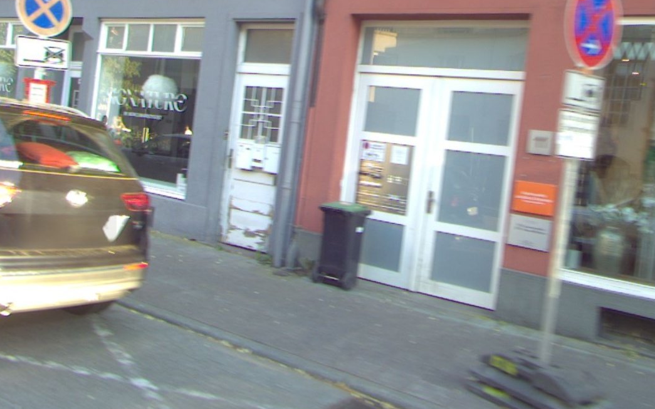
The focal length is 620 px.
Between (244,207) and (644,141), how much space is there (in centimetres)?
645

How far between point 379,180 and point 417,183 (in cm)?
51

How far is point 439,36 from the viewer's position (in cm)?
704

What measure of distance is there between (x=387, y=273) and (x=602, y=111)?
12.5ft

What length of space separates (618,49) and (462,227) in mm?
3110

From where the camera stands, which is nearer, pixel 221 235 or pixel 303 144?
pixel 303 144

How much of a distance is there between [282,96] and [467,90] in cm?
318

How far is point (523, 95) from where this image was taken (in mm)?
6572

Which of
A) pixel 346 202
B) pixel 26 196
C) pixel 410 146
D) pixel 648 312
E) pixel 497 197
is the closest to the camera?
pixel 26 196

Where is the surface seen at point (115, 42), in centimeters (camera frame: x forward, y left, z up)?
(1015, 347, 256)

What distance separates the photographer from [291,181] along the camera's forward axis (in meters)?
7.72

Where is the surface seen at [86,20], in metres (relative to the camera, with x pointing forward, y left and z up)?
(10.07, 3.91, 2.89)

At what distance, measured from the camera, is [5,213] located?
387 cm

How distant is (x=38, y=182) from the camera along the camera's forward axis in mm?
4037

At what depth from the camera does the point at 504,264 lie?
20.8 feet

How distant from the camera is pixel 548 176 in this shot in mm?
6099

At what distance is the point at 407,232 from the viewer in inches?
288

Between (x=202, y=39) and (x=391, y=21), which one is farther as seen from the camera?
(x=202, y=39)

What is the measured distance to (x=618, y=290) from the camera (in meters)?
5.80

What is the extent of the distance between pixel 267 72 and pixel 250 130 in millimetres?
899

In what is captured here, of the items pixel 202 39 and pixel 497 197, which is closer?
pixel 497 197

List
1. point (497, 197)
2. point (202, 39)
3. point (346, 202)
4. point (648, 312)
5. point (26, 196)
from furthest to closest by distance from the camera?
point (202, 39) → point (346, 202) → point (497, 197) → point (648, 312) → point (26, 196)

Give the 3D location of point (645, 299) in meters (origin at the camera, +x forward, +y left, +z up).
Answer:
(5.68, -2.95, -0.84)
